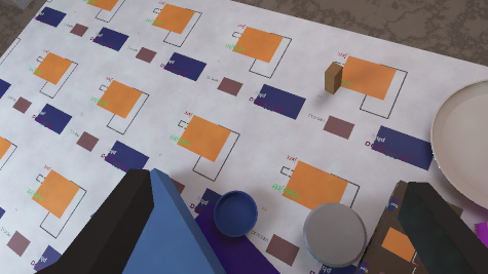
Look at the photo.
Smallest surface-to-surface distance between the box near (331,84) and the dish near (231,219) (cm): 22
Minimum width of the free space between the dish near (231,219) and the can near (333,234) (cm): 7
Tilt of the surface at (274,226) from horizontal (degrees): 0
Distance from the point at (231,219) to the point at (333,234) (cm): 16
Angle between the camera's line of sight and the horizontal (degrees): 65
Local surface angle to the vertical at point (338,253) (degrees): 90
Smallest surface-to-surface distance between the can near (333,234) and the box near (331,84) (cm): 19
